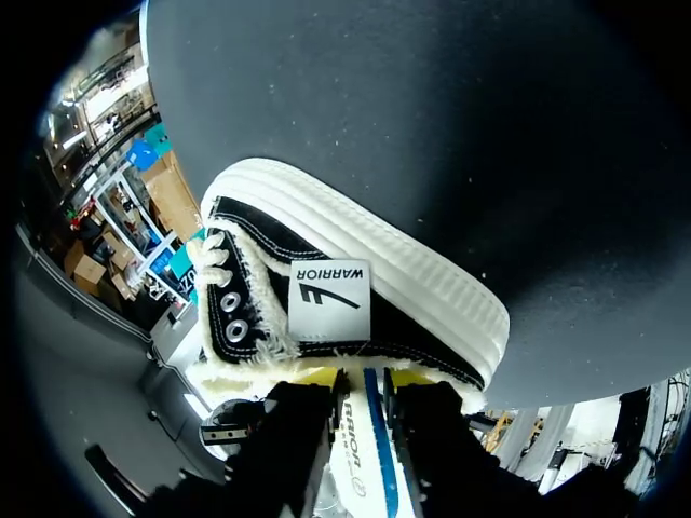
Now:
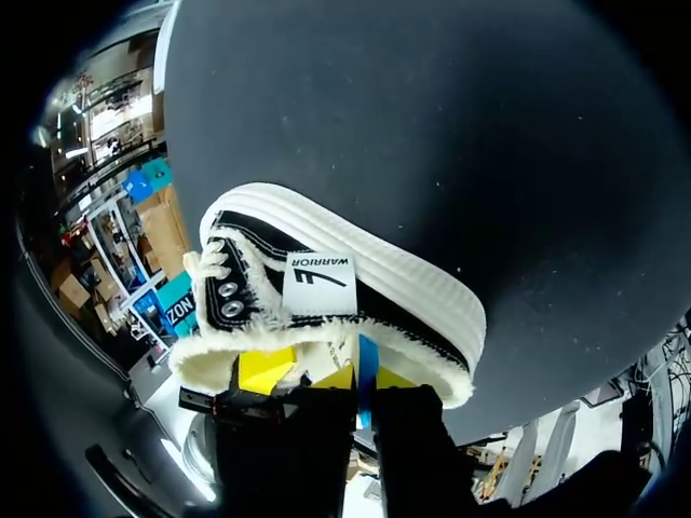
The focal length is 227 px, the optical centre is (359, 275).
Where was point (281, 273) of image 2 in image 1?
[286, 280]
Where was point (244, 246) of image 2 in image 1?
[244, 244]
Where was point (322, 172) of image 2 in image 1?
[325, 150]
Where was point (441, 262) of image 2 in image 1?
[464, 262]
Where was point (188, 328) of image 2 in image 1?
hidden
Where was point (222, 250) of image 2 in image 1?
[223, 246]
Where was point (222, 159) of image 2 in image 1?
[215, 132]
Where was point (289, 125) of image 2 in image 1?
[280, 96]
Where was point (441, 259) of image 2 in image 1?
[464, 259]
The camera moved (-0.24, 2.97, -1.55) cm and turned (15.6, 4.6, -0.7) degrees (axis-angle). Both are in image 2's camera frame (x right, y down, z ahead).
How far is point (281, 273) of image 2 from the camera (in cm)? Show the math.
Same point in image 1: (286, 280)
Lens distortion: small
Without the rotation = (286, 280) rotated by (-15.6, -4.6, 0.7) degrees = (261, 344)
Disparity in y = 344 − 273 = 71 px
Pixels from centre = 344 − 275 = 69 px
Depth = (focal length × move down − pixels from centre × move ahead) / disparity = (227 × 2.97 − 69 × (-1.55)) / 71 = (674.19 − (-106.95)) / 71 = 781.14 / 71 = 11.0 cm
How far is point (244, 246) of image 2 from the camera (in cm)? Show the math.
Same point in image 1: (244, 244)
Lens distortion: too large to triangulate
Estimated depth ≈ 12.9 cm
